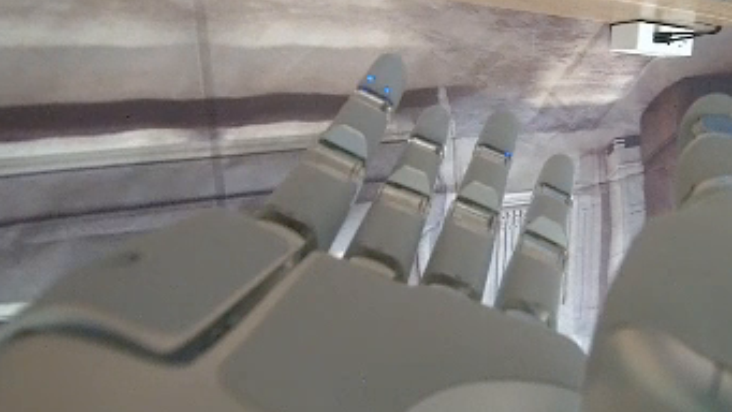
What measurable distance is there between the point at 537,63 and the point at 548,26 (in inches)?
2.52

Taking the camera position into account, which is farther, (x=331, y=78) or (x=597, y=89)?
(x=597, y=89)

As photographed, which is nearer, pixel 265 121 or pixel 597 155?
pixel 265 121

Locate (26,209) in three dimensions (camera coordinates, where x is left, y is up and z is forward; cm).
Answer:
(36.0, 0.1, 63.5)

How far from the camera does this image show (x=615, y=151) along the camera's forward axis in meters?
0.808

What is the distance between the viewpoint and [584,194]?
2.598 ft

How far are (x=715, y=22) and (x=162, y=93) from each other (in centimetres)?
84.2

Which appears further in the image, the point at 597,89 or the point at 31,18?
the point at 597,89

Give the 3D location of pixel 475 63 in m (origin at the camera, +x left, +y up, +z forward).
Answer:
(-0.173, 0.207, 0.716)

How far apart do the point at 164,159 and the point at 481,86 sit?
43.8 cm

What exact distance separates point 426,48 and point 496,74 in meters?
0.123

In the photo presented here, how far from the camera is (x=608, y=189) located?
0.806 metres

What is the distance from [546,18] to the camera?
2.436 ft

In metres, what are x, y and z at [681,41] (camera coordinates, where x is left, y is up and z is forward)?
(-0.563, 0.272, 0.736)

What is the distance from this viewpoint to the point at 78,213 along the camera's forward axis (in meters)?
0.645

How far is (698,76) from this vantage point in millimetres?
832

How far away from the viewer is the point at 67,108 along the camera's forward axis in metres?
0.621

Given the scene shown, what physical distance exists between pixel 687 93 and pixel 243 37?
2.705 ft

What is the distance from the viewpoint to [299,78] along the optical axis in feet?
2.191

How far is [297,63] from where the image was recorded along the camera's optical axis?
0.665 metres

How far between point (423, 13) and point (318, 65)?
17.1 centimetres
